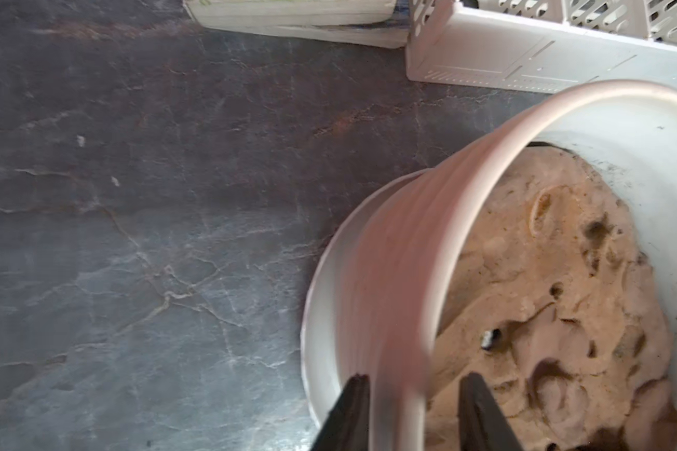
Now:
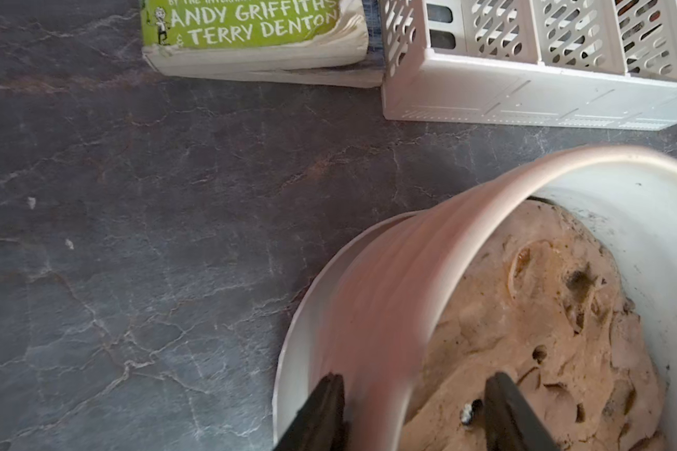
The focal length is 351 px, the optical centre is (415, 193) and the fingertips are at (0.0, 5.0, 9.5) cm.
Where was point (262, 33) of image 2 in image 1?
out of view
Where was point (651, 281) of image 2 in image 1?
[665, 235]
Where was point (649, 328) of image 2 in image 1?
[661, 281]
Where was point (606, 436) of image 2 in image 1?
[615, 374]
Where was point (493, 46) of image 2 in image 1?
[517, 10]
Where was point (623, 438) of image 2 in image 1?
[631, 378]
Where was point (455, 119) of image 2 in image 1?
[476, 83]
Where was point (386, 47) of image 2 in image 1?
[411, 7]
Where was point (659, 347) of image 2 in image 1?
[669, 300]
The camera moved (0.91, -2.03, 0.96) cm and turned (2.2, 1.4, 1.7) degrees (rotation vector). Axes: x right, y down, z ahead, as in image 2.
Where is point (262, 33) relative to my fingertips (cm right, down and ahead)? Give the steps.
Same point in image 1: out of view, so can't triangulate
Depth by eye ~ 21.5 cm
Right of the camera ~ -9.4 cm
Down from the camera ~ -9.2 cm
Offset = (right, down, depth) - fingertips = (-9.4, -9.2, 21.5) - (0.0, 5.0, 9.5) = (-9.4, -14.2, 12.0) cm
Is that point where the fingertips would close? no
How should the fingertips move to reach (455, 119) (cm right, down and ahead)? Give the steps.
Same point in image 1: (476, 83)
Lens distortion: small, but non-square pixels can throw off triangulation
Depth by eye ~ 29.5 cm
Right of the camera ~ 3.4 cm
Down from the camera ~ -5.8 cm
Offset = (right, down, depth) - fingertips = (3.4, -5.8, 29.5) - (0.0, 5.0, 9.5) = (3.4, -10.8, 20.0) cm
Is that point where the fingertips would close? no
